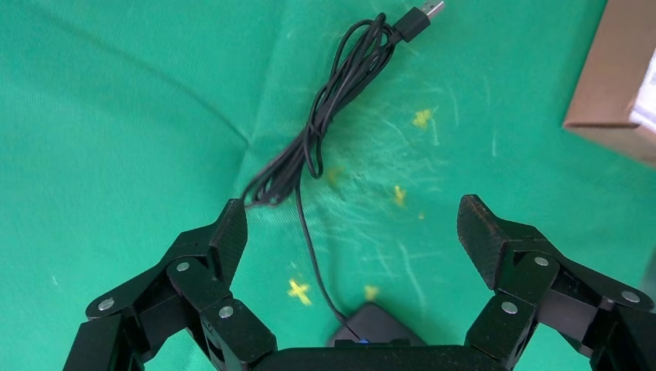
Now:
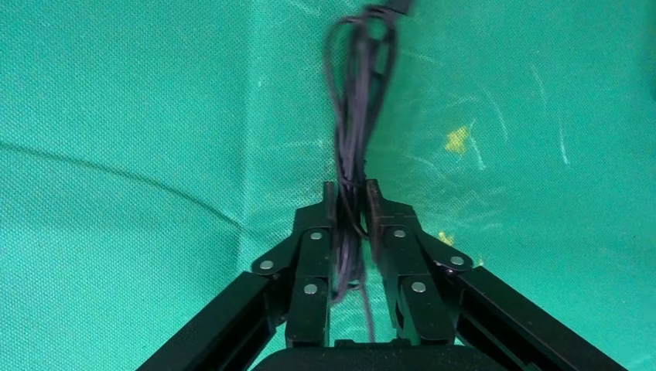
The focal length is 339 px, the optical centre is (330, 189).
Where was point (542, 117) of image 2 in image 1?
[484, 117]
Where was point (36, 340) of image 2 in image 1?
[60, 200]
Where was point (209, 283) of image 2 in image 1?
[214, 184]
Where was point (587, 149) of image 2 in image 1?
[510, 149]
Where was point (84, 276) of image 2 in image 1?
[113, 154]
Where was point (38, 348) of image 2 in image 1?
[60, 207]
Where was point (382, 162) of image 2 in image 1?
[365, 121]
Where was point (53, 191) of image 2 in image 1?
[105, 77]
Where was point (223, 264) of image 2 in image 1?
[228, 171]
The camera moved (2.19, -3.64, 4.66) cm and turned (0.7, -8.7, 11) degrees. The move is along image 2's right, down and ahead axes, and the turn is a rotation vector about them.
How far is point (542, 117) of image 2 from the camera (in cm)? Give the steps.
Match in image 1: (484, 117)
Lens distortion: small
Without the rotation = (484, 117) rotated by (-0.7, 8.7, -11) degrees = (532, 80)
Disparity in y = 80 − 117 = -37 px
Pixels from centre = 80 − 189 = -109 px
Depth = (focal length × move down − pixels from centre × move ahead) / disparity = (339 × (-3.64) − (-109) × 4.66) / (-37) = (-1233.96 − (-507.94)) / (-37) = -726.02 / (-37) = 19.6 cm
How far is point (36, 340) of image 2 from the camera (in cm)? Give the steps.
Match in image 1: (60, 200)
Lens distortion: small
Without the rotation = (60, 200) rotated by (-0.7, 8.7, -11) degrees = (142, 245)
Disparity in x = 142 − 36 = 106 px
Pixels from centre = 142 − 330 = -188 px
Depth = (focal length × move right − pixels from centre × move ahead) / disparity = (339 × 2.19 − (-188) × 4.66) / 106 = (742.41 − (-876.08)) / 106 = 1618.49 / 106 = 15.3 cm
